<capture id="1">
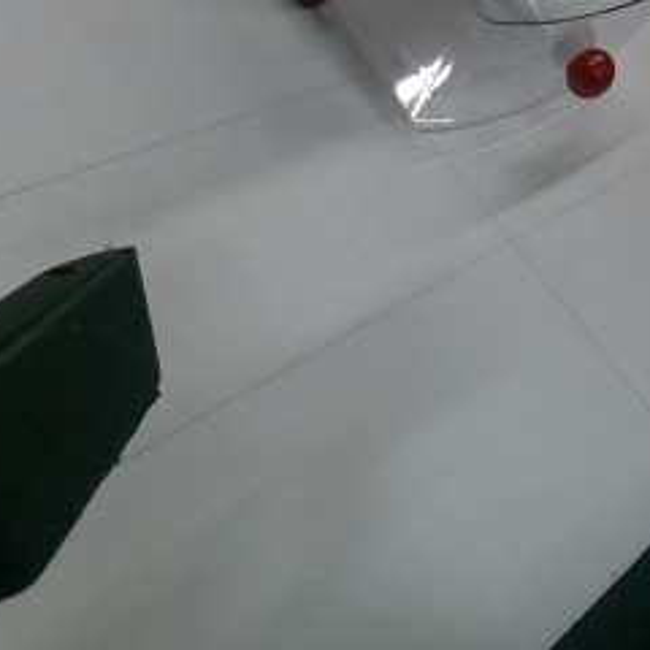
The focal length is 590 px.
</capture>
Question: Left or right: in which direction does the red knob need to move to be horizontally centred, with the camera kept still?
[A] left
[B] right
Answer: [A]

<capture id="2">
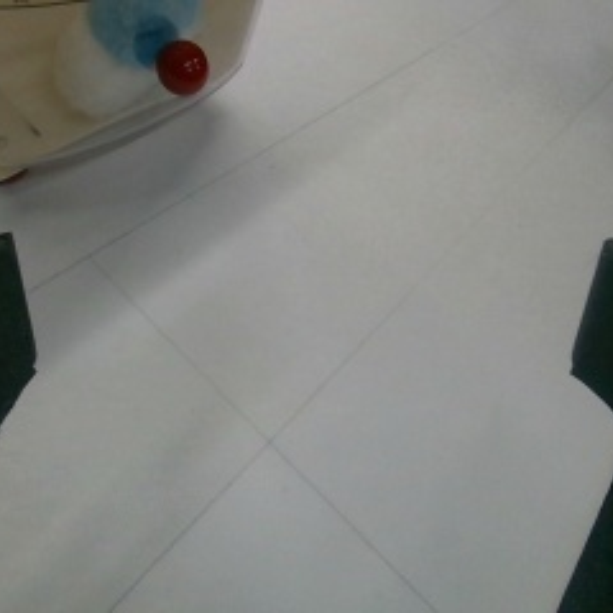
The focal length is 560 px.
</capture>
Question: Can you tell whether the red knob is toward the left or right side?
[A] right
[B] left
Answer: [B]

